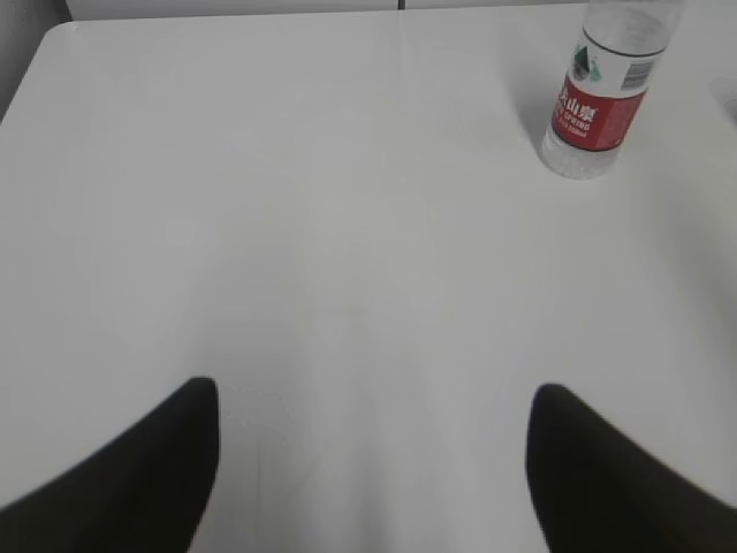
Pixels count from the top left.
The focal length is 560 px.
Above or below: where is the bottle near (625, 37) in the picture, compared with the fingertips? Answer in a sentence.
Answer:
The bottle near (625, 37) appears above the fingertips in the picture.
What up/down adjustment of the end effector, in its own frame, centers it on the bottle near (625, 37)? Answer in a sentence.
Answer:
The up/down offset of the bottle from the tool axis, in the gripper frame, is 7.9 centimeters up.
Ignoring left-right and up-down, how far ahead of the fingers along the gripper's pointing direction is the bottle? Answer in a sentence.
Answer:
The approach depth from the fingertips to the bottle is about 30.0 centimeters.
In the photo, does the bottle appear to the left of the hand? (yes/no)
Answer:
no
